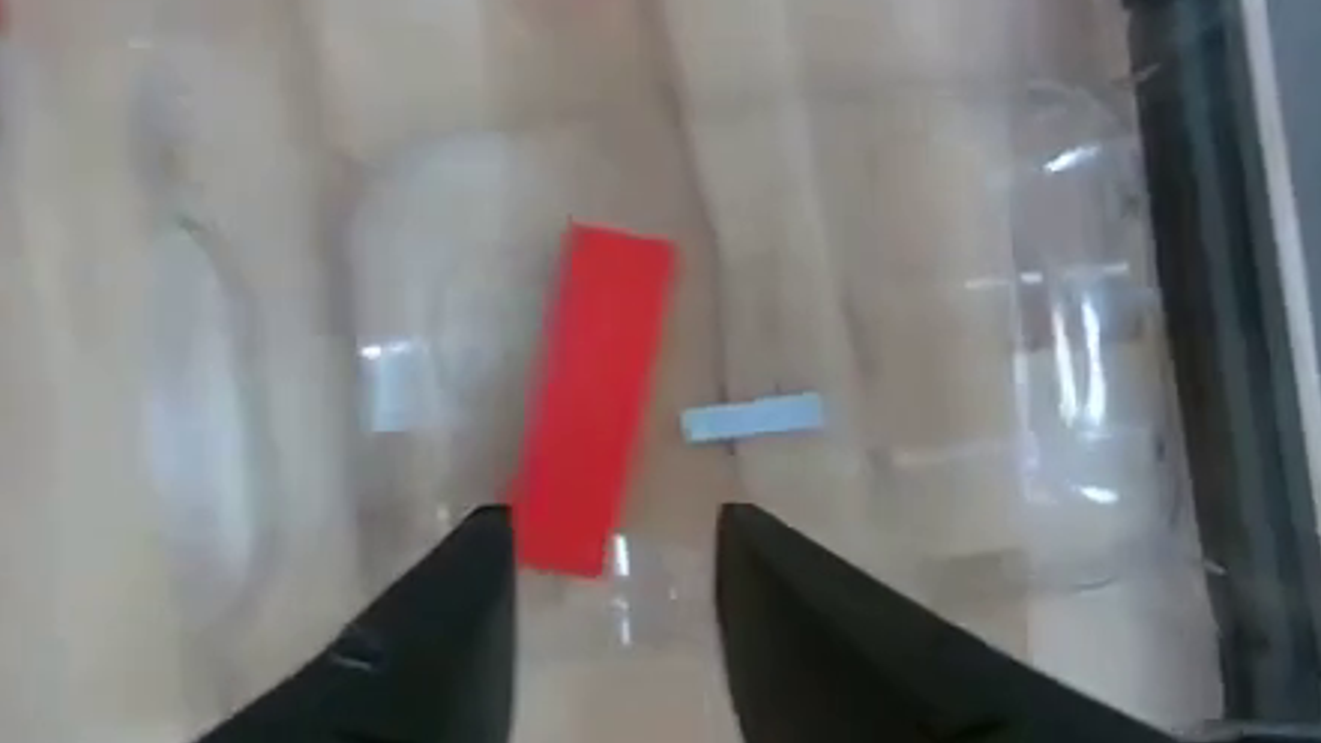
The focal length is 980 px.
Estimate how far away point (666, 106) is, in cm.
27.2
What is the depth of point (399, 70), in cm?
27.0
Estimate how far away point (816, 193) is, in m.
0.273
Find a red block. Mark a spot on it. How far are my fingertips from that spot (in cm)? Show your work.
Where the fingertips would meet: at (637, 553), depth ≈ 10.9 cm
Red block: at (618, 265), depth ≈ 25.3 cm
Ahead = object depth - fingertip depth = 25.3 - 10.9 = 14.4 cm
Right of the fingertips ≈ 0.9 cm
Down from the fingertips ≈ -5.0 cm
Distance = sqrt(ahead^2 + right^2 + down^2) = sqrt(14.4^2 + 0.9^2 + (-5.0)^2) = 15.3 cm
